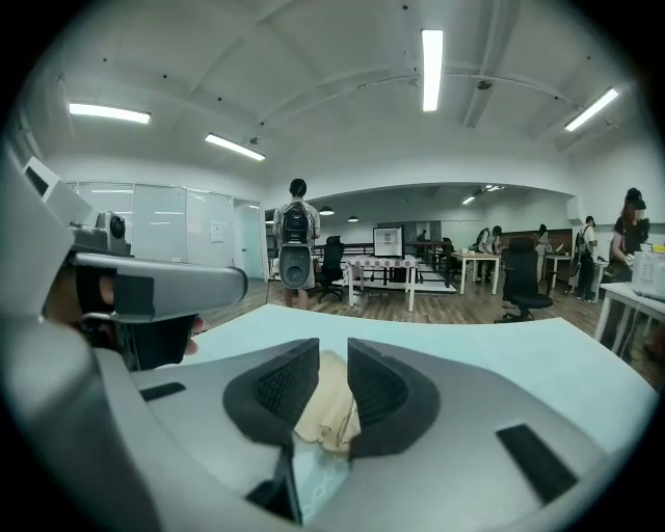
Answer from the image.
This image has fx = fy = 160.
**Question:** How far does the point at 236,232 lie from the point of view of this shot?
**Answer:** 378.6 cm.

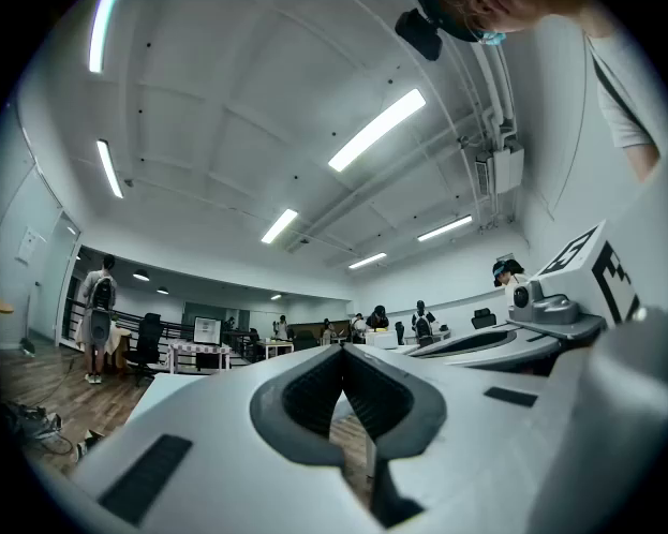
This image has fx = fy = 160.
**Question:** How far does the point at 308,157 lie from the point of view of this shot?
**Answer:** 222.0 cm.

